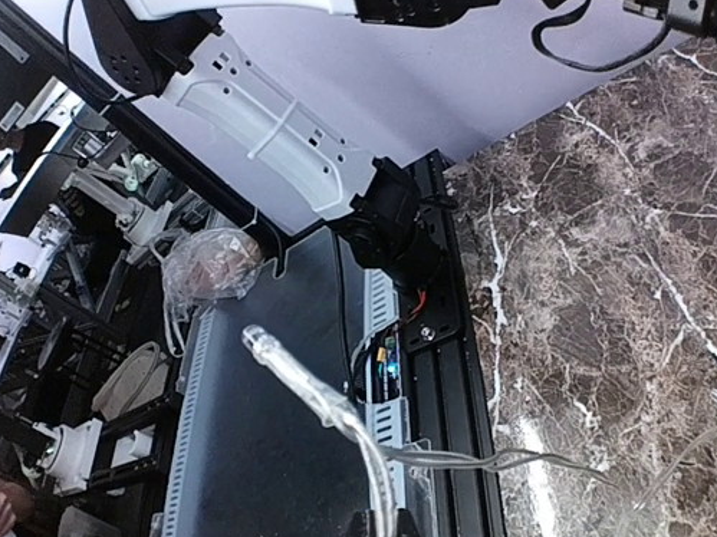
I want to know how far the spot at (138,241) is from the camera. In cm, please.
The depth is 121.8 centimeters.
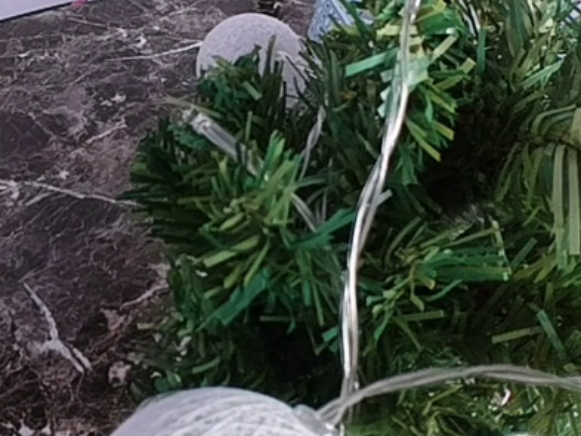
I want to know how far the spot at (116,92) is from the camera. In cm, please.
The depth is 43.2 centimeters.
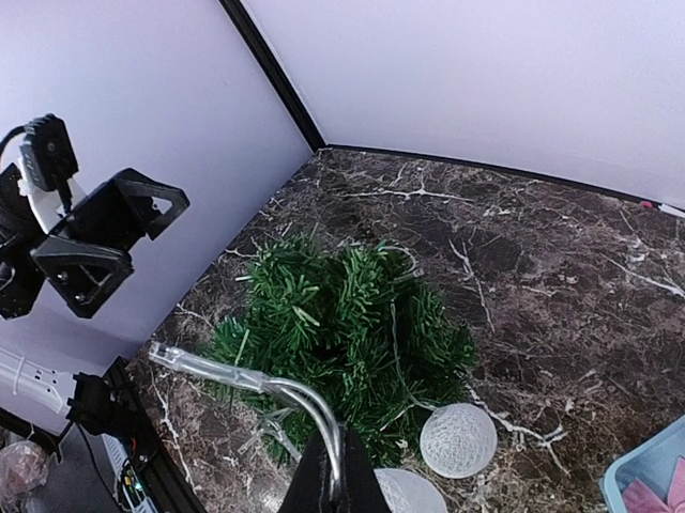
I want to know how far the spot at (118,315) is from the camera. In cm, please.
The depth is 69.9 centimeters.
